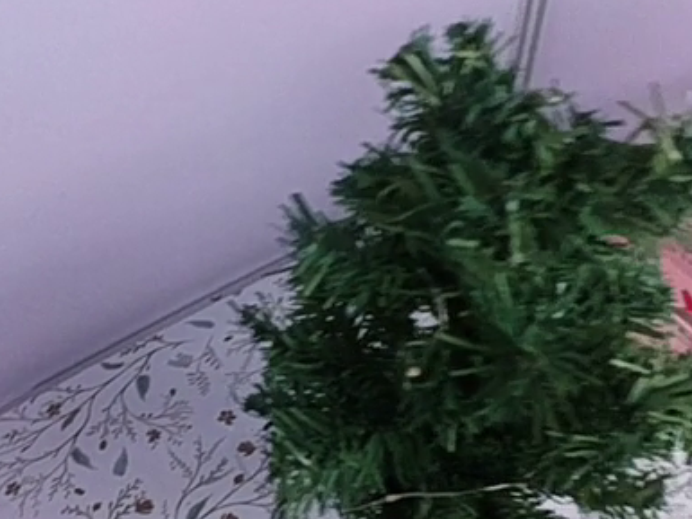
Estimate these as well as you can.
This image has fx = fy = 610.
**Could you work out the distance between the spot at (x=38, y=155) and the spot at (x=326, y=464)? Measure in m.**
0.398 metres

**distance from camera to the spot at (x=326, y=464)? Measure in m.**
0.213 metres

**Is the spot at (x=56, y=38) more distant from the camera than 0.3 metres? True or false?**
true

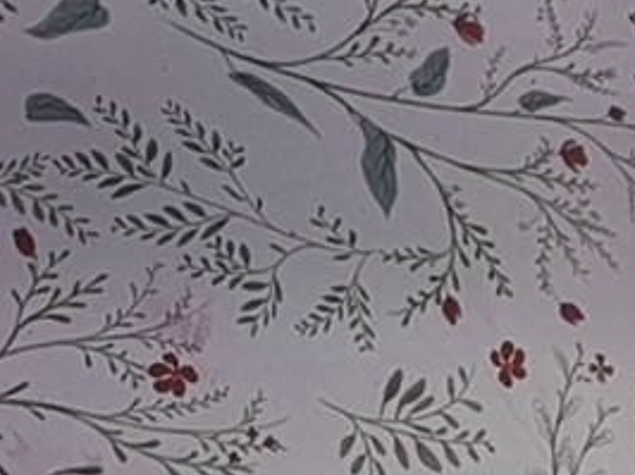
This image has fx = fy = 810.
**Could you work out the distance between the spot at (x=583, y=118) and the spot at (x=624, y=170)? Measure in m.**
0.031 metres

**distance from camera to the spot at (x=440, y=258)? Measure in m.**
0.310 metres

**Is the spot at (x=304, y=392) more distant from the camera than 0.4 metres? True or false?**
false

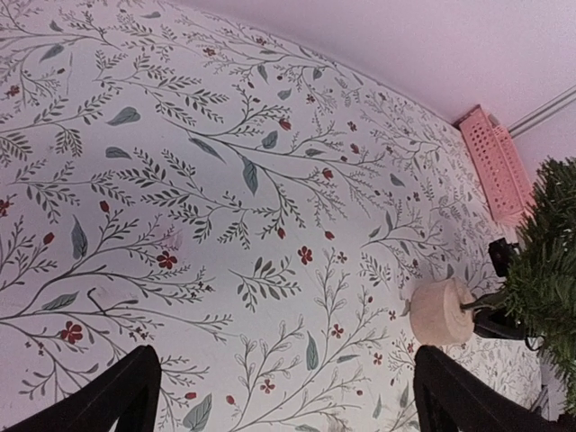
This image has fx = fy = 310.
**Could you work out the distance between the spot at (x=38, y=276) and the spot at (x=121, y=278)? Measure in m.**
0.064 metres

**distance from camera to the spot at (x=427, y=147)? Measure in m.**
0.519 metres

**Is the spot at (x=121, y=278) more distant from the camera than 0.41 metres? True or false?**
false

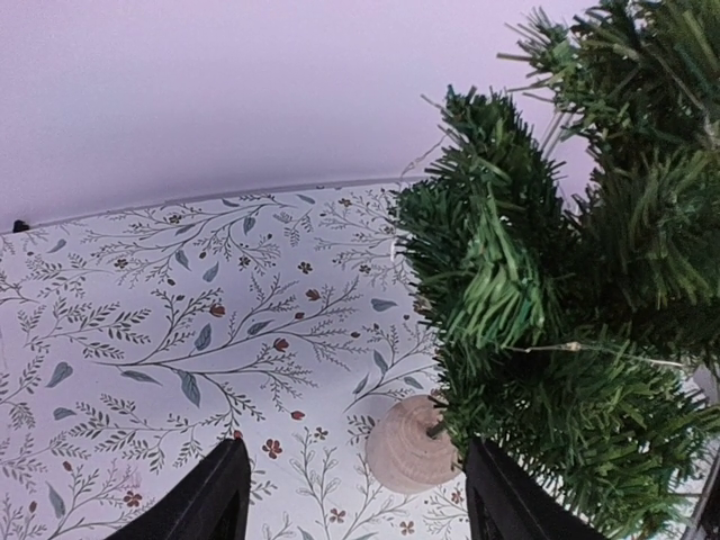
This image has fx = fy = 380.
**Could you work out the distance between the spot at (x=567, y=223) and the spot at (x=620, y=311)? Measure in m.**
0.036 metres

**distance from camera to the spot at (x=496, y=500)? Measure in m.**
0.073 metres

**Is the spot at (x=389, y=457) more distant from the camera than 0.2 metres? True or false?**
true

